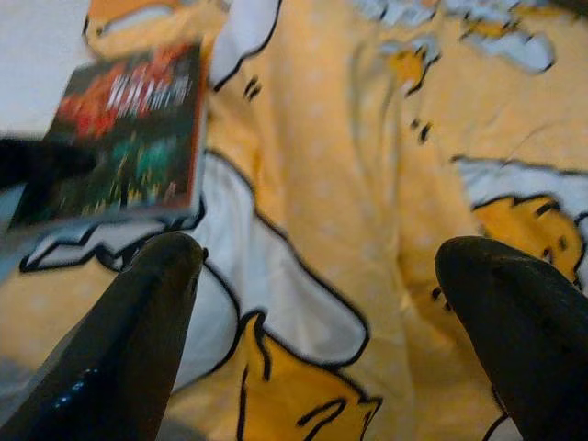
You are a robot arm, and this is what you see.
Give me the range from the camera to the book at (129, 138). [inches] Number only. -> 12.1
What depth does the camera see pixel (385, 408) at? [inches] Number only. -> 11.6
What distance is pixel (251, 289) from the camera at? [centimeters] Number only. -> 25.9
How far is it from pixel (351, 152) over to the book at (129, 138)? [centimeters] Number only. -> 18.3
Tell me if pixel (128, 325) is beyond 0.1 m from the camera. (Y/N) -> N
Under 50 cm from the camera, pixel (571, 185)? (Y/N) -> Y
